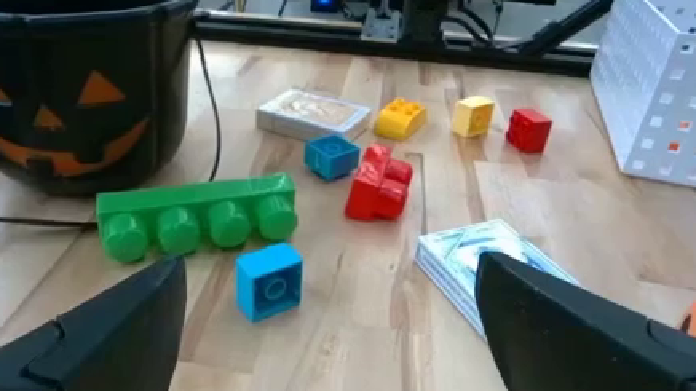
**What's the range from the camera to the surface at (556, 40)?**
approx. 71.5 centimeters

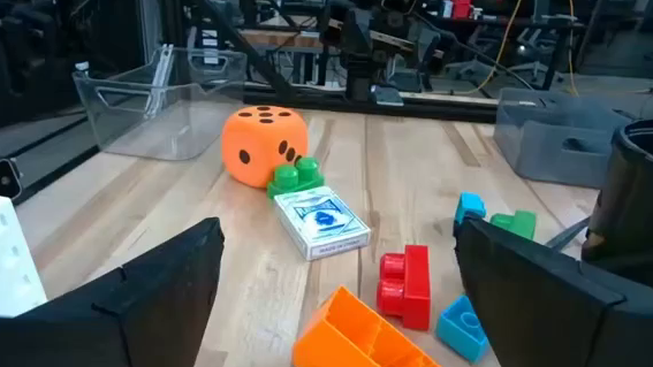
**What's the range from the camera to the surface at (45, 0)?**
approx. 63.1 centimeters

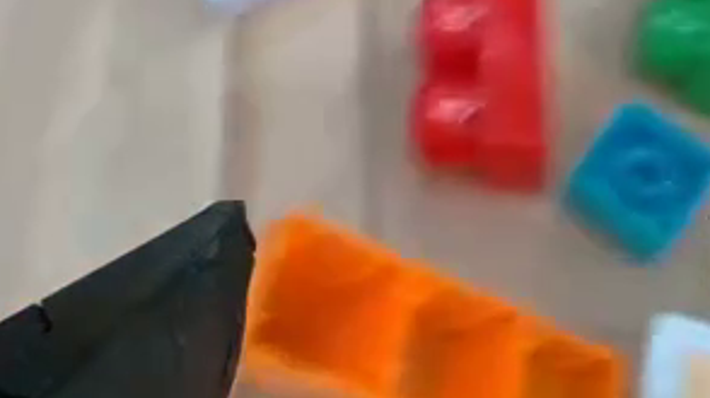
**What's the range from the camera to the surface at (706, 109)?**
approx. 23.7 centimeters

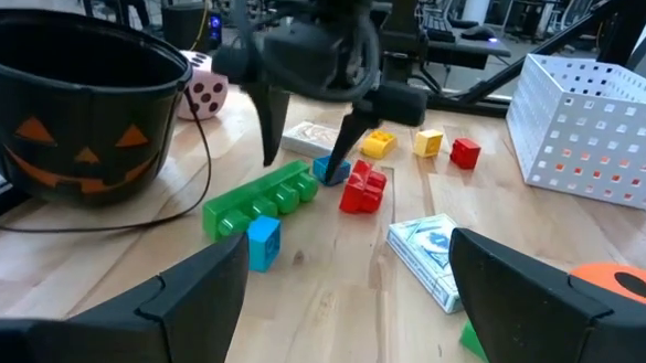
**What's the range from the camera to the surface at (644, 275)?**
approx. 21.6 centimeters

